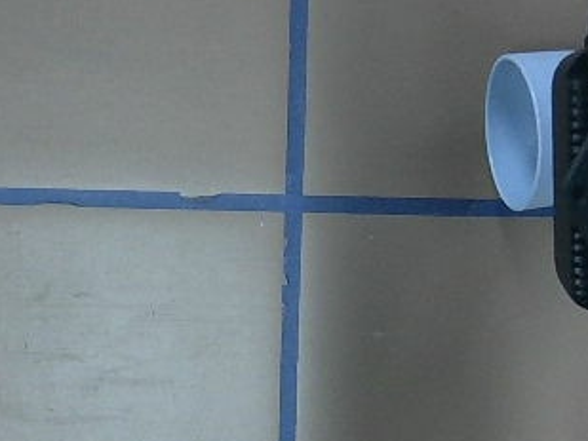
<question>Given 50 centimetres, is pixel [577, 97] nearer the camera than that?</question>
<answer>Yes</answer>
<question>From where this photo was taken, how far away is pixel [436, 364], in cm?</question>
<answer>50.3 centimetres</answer>
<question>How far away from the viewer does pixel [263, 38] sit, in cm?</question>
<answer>49.0 centimetres</answer>
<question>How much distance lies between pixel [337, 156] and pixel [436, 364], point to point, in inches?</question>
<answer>5.1 inches</answer>
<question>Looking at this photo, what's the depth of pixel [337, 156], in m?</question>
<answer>0.494 metres</answer>
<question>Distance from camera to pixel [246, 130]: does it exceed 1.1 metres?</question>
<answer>No</answer>
